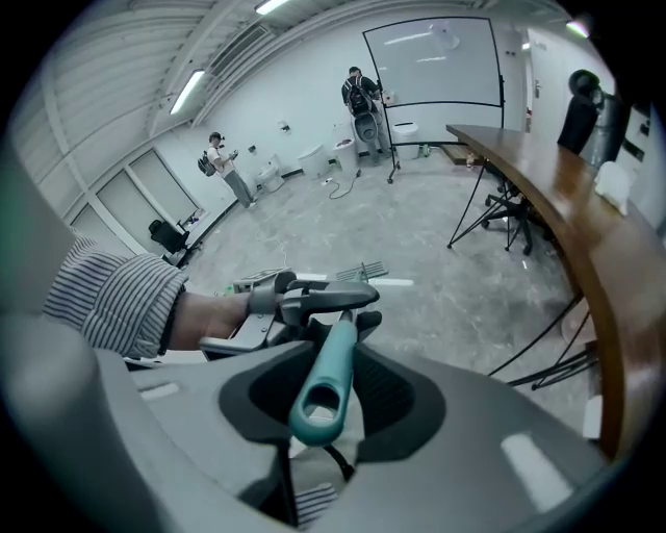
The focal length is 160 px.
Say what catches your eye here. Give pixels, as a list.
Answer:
- teal grip [317, 397]

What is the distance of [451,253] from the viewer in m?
0.898

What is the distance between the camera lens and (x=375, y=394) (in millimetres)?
75

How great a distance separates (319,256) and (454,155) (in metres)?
2.286

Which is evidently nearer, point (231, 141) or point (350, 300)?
point (350, 300)

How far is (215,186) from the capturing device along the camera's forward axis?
344.0 cm

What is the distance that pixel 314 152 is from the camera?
2452mm

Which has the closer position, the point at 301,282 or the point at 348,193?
the point at 301,282

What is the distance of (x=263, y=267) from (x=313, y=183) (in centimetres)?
179.3

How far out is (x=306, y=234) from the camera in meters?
1.581

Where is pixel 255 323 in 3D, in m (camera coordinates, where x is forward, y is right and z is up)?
(0.140, -0.077, -0.059)

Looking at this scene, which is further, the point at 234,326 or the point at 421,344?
the point at 421,344

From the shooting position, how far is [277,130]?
2.732 metres

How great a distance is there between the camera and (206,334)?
132mm

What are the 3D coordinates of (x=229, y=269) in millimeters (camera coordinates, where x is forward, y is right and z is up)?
(1737, -1294, -65)

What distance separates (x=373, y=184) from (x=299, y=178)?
1951mm

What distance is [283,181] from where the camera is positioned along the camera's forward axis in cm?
333.1

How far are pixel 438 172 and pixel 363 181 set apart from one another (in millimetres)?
978
